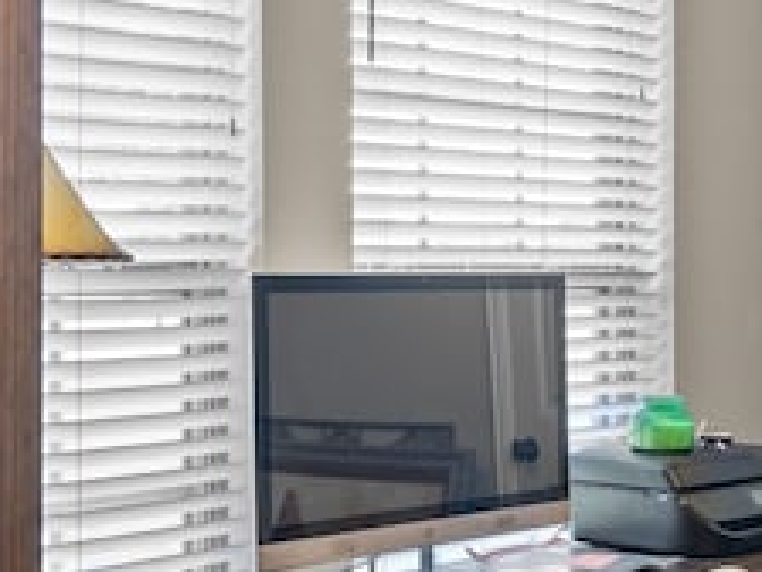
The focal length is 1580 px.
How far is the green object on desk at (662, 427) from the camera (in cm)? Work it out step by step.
Edges: (628, 434), (697, 434)
True span ≈ 12.0 cm
Span in the image = 697 - 628 = 69 px
Depth = focal length · true span / span in the image = 1580 · 12.0 / 69 = 274.8 cm
